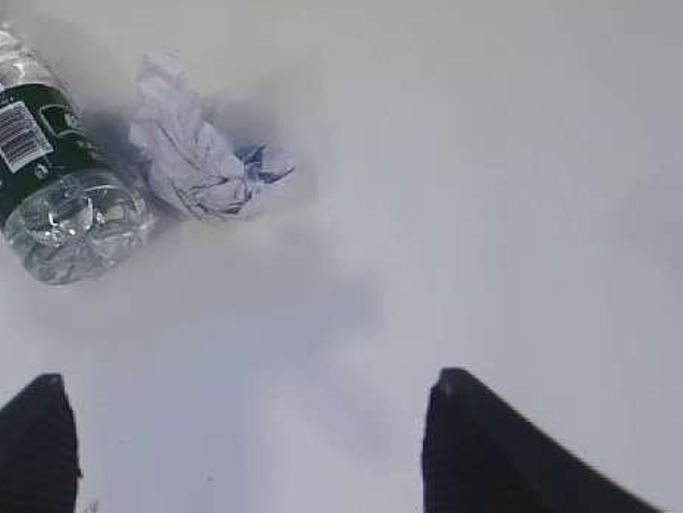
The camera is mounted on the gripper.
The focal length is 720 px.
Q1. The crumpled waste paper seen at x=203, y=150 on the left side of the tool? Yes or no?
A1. yes

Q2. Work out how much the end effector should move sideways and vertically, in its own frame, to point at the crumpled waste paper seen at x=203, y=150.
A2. left 0.5 inches, down 0.8 inches

